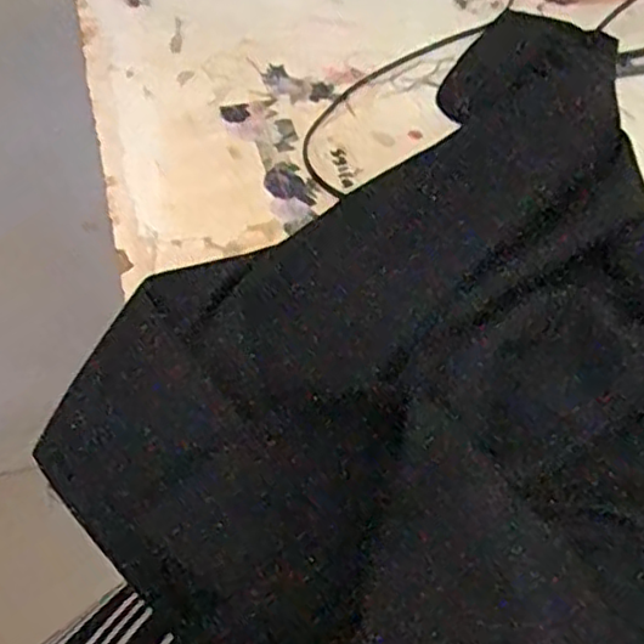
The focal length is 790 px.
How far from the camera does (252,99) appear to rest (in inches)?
21.10

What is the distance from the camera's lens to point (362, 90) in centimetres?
55.1

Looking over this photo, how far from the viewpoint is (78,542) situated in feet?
3.717

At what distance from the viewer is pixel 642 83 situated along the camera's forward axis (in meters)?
0.580

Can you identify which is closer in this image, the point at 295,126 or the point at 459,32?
the point at 295,126

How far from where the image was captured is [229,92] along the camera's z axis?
538 millimetres

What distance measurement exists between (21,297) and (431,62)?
625 millimetres

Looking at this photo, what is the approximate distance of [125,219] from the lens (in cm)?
46.8

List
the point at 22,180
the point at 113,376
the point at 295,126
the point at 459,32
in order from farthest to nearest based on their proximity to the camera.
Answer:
the point at 22,180
the point at 459,32
the point at 295,126
the point at 113,376

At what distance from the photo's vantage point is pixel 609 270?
42.6cm

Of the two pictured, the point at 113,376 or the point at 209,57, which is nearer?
the point at 113,376

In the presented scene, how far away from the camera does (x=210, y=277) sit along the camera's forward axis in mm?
421

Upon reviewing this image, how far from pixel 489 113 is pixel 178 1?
0.838 feet

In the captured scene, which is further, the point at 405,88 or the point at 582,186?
the point at 405,88

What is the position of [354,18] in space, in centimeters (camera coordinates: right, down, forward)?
(2.4, -23.0, 60.1)

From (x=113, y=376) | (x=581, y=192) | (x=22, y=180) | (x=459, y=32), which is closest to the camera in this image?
(x=113, y=376)

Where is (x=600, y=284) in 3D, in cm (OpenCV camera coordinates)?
(14.8, -2.0, 41.9)

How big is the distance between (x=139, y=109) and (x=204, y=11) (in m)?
0.116

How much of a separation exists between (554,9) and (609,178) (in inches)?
8.88

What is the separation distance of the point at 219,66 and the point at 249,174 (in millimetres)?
109

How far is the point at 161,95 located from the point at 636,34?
0.358 m

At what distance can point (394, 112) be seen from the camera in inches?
21.33

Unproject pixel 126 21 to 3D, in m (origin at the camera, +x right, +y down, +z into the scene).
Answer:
(-0.139, -0.214, 0.566)
